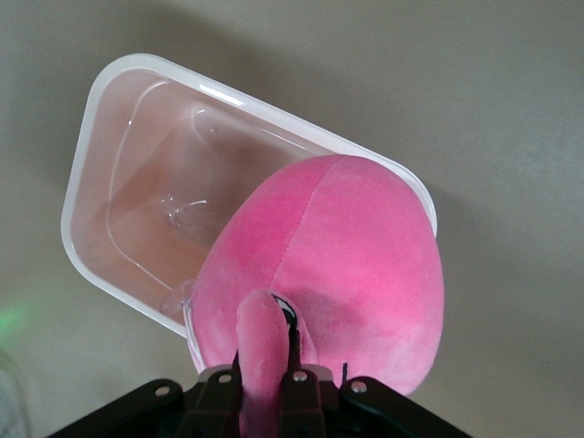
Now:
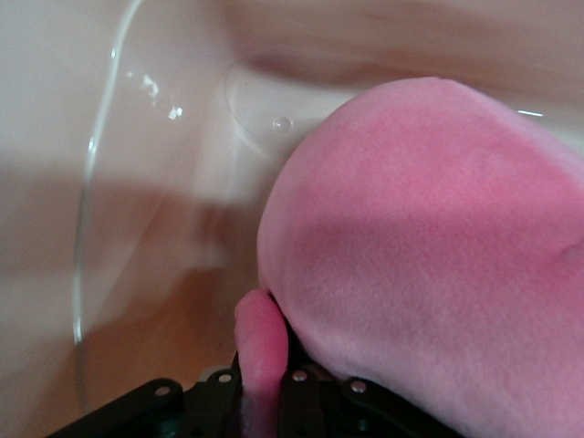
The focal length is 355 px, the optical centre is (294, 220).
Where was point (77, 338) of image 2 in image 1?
[110, 203]
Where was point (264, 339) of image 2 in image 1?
moved
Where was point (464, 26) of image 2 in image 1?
[297, 105]
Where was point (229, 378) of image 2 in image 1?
on the gripper
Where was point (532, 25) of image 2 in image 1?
[330, 111]
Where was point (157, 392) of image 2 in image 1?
on the gripper
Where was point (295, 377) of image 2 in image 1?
on the gripper
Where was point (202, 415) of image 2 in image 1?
on the gripper
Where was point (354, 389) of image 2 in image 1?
on the gripper
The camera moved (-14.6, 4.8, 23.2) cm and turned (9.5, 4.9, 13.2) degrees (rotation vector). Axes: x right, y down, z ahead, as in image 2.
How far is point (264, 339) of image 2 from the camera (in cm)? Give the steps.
Same point in image 1: it moved, so can't triangulate
Depth by eye ≈ 12.0 cm
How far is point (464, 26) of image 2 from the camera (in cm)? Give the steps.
Same point in image 1: (297, 105)
Lens distortion: small
Without the rotation = (297, 105) rotated by (-9.5, -4.9, -13.2) degrees = (248, 172)
Shift in x = 248 - 464 = -216 px
Pixels from centre = 248 - 294 = -46 px
Depth = (focal length × move right - pixels from centre × move ahead) / shift = (355 × (-14.6) - (-46) × 23.2) / (-216) = (-5183 - (-1067.2)) / (-216) = -4115.8 / (-216) = 19.1 cm
